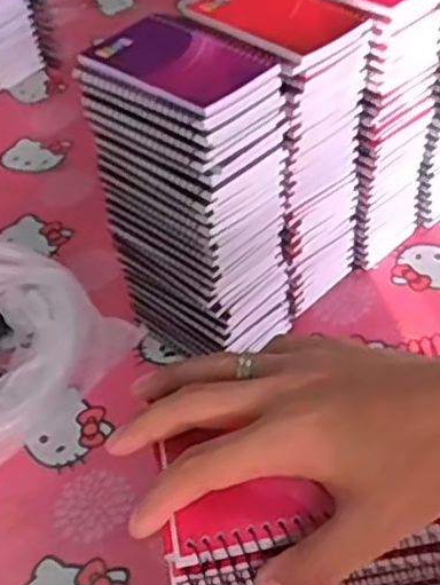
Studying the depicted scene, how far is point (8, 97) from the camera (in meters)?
1.17

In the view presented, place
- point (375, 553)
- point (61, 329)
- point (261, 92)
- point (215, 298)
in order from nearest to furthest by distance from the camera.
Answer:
point (375, 553), point (261, 92), point (215, 298), point (61, 329)

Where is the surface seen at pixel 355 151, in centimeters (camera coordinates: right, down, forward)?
(12.6, -13.0, 71.9)

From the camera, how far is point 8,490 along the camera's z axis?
0.68m

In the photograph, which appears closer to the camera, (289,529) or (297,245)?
(289,529)

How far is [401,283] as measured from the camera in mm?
818

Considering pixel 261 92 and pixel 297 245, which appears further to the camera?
pixel 297 245

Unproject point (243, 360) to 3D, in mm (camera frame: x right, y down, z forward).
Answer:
(11, 31, 354)

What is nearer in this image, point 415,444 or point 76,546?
point 415,444

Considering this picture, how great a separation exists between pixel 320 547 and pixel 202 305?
0.40 m

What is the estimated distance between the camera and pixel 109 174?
2.178 ft

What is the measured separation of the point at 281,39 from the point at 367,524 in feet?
1.41

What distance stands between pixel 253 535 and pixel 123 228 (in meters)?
0.43

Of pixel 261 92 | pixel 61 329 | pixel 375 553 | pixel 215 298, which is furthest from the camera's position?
pixel 61 329

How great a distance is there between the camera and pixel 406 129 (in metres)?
0.75

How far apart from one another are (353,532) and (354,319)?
50.6 cm

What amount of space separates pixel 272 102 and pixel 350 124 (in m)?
0.12

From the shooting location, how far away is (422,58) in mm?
703

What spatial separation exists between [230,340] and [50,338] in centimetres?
16.9

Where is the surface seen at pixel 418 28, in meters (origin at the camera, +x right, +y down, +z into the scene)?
(0.171, -0.227, 0.670)

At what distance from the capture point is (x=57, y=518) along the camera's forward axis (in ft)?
2.14

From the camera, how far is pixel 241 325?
71.7 cm

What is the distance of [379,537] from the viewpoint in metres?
0.29
